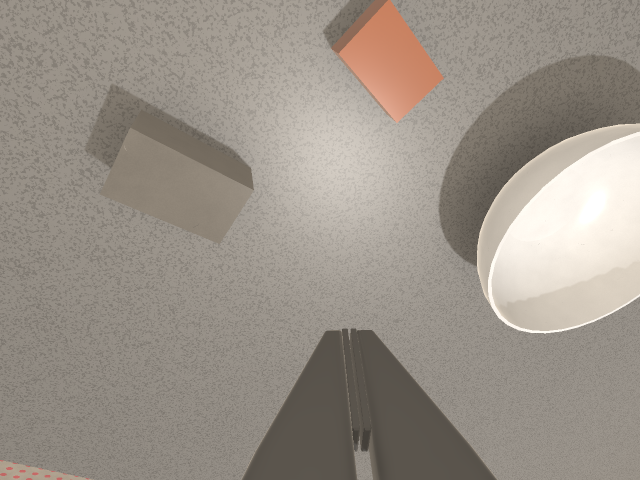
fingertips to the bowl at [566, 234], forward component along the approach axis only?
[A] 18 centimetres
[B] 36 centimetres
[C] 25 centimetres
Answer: C
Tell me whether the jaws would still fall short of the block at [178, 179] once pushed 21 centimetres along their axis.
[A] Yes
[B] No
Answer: B
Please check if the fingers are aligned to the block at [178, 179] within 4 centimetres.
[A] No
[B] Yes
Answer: A
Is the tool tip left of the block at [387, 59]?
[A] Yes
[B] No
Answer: A
